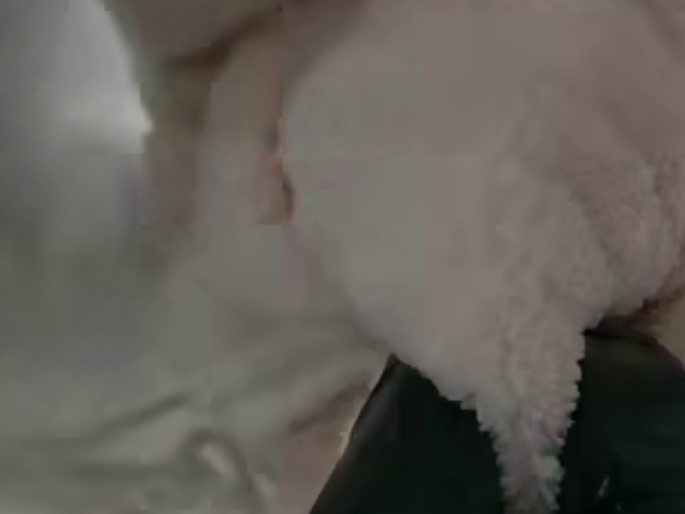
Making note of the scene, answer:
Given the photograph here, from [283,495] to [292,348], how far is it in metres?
0.022

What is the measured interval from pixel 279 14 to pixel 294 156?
0.020m

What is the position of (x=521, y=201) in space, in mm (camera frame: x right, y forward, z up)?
(14, 70, 4)

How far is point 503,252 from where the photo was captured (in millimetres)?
68

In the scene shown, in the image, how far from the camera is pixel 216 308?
0.354ft

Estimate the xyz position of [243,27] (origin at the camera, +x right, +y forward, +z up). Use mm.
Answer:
(-11, 101, 26)

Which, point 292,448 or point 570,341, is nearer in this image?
point 570,341

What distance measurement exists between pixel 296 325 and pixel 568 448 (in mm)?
40

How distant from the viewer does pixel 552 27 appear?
7.7 centimetres

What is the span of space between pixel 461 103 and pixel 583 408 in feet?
0.093

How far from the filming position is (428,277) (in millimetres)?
70

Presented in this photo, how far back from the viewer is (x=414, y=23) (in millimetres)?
83

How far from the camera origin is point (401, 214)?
74 mm

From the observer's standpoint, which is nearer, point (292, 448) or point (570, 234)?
point (570, 234)

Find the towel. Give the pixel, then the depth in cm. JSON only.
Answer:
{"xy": [517, 172], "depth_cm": 7.1}

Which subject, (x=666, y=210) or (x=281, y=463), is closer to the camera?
(x=666, y=210)

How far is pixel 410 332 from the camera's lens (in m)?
0.068

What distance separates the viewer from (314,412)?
101mm
